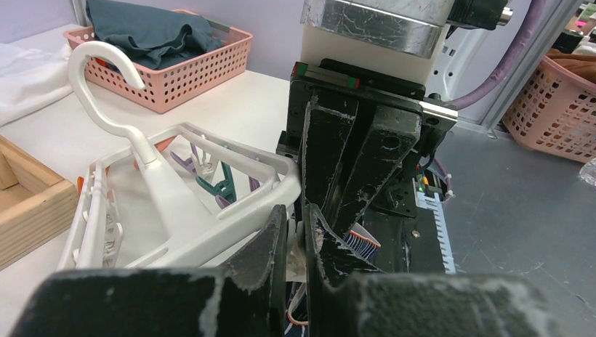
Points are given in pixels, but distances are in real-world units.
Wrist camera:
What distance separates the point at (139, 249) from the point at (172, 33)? 44.7 cm.
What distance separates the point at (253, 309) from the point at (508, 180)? 68.2 cm.
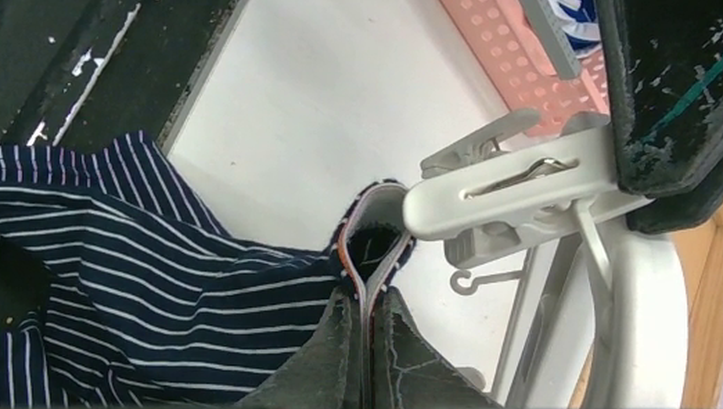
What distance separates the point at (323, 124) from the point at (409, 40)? 10.6 cm.
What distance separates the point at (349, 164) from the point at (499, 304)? 17.6 cm.
